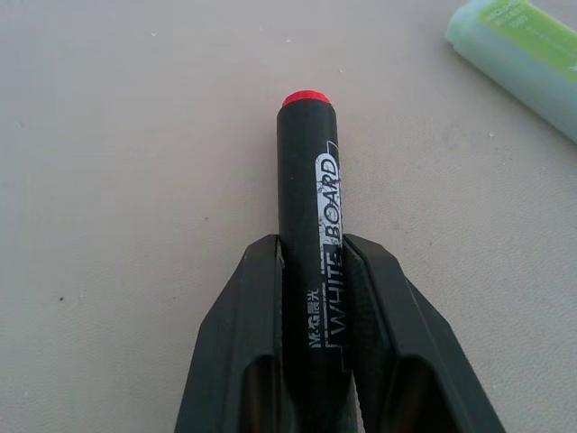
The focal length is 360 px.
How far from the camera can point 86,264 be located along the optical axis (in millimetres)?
118

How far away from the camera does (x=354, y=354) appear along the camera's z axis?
3.08 inches

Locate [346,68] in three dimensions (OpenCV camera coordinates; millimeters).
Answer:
(23, -61, 143)

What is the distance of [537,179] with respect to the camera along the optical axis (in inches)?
4.62

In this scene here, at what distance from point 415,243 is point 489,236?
0.076ft

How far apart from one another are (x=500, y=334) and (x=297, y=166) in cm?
7.4

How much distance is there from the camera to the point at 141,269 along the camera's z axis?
0.377ft

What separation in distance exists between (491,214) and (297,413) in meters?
0.086

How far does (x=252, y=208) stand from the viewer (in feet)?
0.393

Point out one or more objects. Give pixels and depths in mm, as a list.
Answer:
- red marker (306, 172): 98 mm

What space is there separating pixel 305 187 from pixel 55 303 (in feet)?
0.293

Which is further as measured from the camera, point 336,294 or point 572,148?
point 572,148

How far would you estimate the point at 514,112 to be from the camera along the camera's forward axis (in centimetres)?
12.9

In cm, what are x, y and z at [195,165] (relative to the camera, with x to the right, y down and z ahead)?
(-3.4, -1.9, 12.9)

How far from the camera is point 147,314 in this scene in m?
0.109

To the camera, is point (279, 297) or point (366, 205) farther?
point (366, 205)

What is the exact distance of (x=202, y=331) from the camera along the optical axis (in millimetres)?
64
